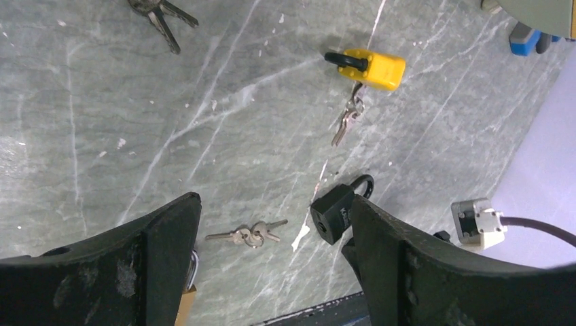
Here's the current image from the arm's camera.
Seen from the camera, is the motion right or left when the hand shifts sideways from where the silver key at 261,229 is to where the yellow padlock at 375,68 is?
right
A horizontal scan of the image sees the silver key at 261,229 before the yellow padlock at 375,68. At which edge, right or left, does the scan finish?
right
